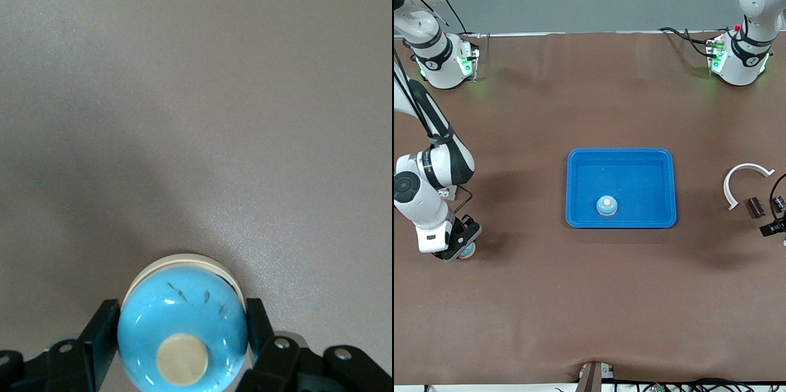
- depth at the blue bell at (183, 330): 12 cm
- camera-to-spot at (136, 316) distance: 13 cm
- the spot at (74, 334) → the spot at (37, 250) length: 4 cm
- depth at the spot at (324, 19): 17 cm
